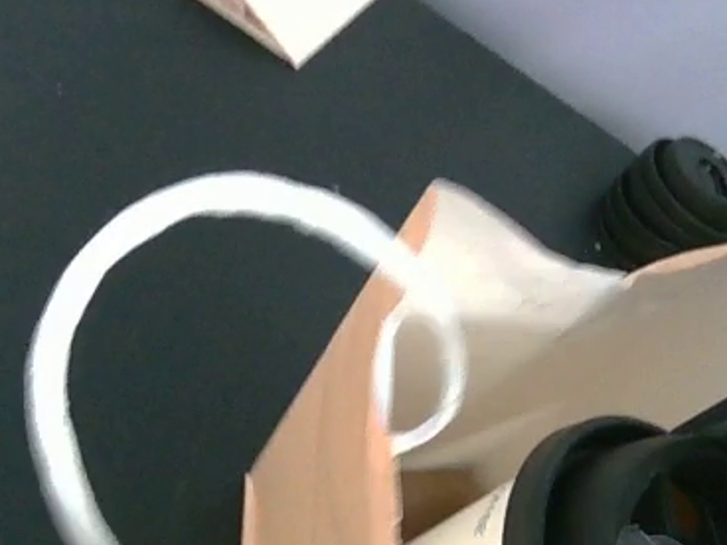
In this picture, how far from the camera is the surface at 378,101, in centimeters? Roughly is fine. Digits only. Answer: 59
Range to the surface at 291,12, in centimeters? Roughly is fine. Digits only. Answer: 59
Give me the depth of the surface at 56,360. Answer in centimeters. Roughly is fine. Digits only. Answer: 41
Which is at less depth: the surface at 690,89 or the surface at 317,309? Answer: surface at 317,309
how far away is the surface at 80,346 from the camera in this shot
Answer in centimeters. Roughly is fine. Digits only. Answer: 42
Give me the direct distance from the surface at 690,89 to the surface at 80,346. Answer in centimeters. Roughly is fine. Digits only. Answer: 52
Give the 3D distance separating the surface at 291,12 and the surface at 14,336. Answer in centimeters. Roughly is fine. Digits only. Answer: 32
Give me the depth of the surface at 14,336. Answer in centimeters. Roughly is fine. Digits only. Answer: 41
